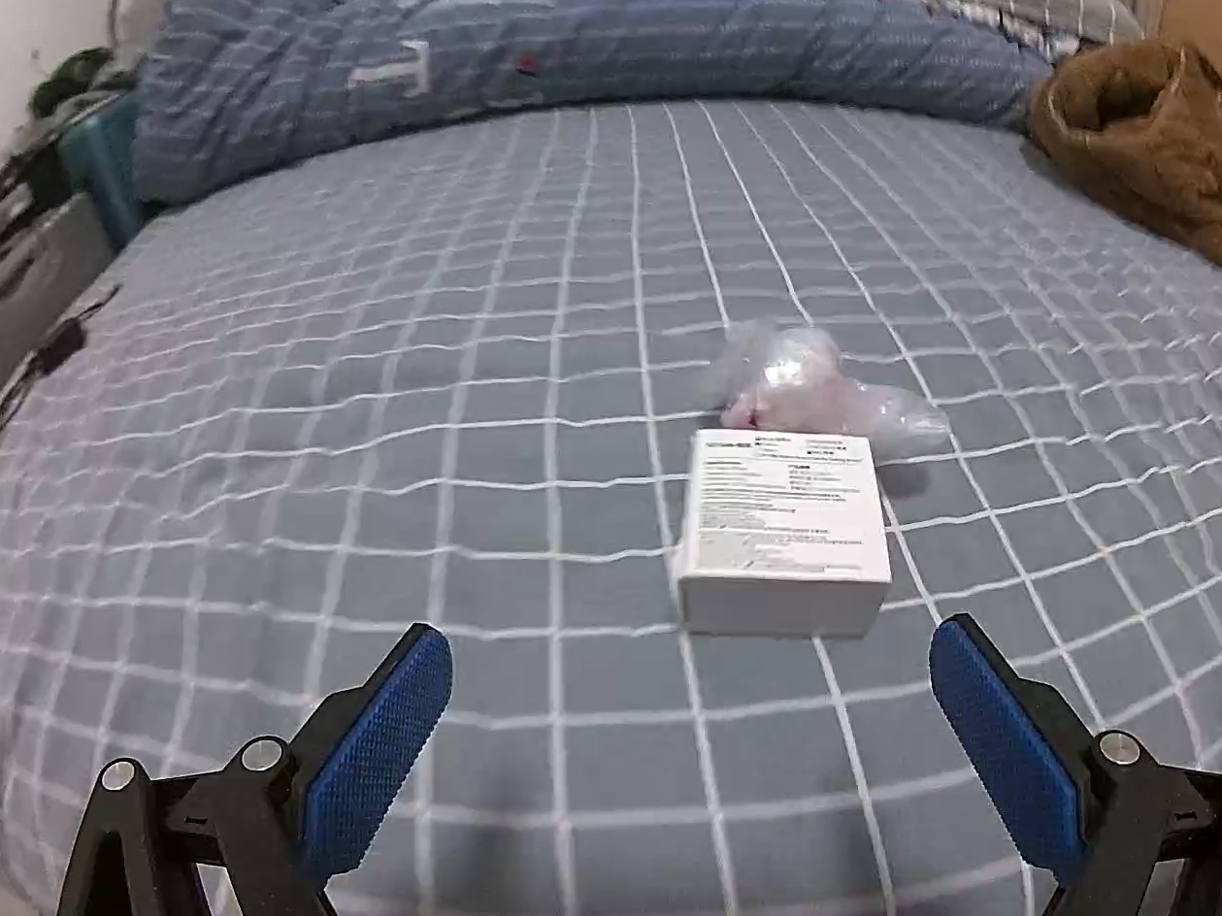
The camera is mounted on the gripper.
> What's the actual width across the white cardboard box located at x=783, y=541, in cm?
7.1
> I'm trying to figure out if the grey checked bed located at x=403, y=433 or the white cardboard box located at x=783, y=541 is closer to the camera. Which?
white cardboard box
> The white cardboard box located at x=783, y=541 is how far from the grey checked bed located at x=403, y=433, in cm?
19.8
